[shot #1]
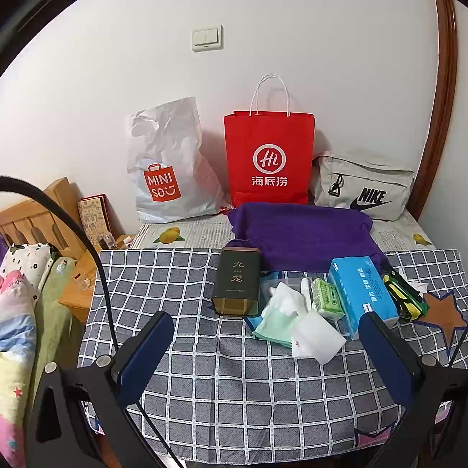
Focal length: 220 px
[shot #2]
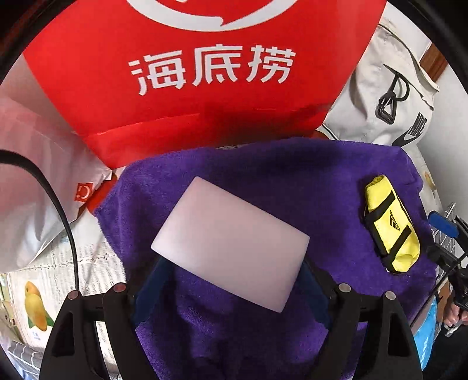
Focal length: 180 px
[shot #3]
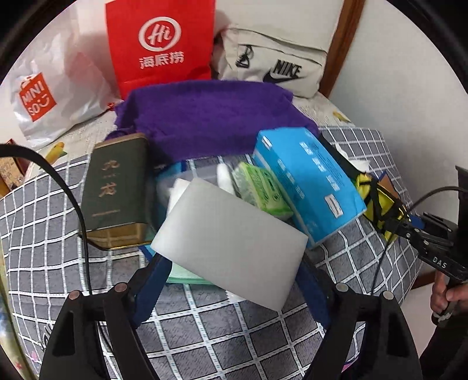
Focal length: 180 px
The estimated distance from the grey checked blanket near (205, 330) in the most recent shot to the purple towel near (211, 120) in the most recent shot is 31.4 centimeters.
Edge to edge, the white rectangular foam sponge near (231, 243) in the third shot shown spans 4.7 centimeters.
